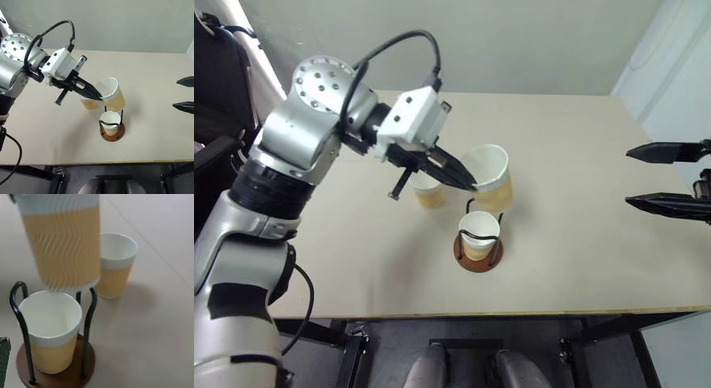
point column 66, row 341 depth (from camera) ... 307 millimeters
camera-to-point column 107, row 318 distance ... 443 millimeters
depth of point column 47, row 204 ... 226 millimeters
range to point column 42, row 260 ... 256 millimeters
